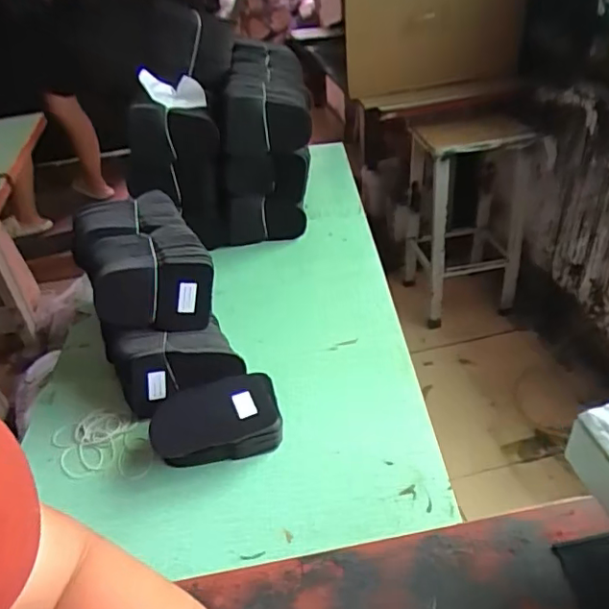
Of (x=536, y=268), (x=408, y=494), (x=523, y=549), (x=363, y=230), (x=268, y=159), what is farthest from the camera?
(x=536, y=268)

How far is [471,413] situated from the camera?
164.4 centimetres

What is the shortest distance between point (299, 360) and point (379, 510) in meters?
0.266

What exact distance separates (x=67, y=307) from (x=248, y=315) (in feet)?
4.182

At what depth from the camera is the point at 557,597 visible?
1.479ft

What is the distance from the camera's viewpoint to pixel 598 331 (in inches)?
67.55

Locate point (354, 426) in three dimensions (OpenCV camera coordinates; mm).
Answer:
(64, 155, 715)

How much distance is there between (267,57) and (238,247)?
14.65 inches

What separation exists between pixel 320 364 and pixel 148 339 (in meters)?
0.243

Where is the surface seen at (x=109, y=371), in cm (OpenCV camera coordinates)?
(-29.0, 9.9, 83.6)

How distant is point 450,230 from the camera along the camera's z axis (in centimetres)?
204.2

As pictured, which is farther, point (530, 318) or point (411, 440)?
point (530, 318)

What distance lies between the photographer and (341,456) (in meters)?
0.677

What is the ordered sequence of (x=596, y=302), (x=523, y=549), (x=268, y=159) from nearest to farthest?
(x=523, y=549) → (x=268, y=159) → (x=596, y=302)

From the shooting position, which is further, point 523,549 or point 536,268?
point 536,268

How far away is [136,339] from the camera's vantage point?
2.352ft

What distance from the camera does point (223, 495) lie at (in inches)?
25.32

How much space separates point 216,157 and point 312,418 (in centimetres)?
47.6

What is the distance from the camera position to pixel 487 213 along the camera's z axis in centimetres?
200.2

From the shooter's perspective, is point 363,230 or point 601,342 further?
point 601,342

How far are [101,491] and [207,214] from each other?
0.541 meters

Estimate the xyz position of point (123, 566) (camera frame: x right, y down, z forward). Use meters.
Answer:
(-0.123, 0.178, 0.384)

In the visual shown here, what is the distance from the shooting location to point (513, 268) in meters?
1.907
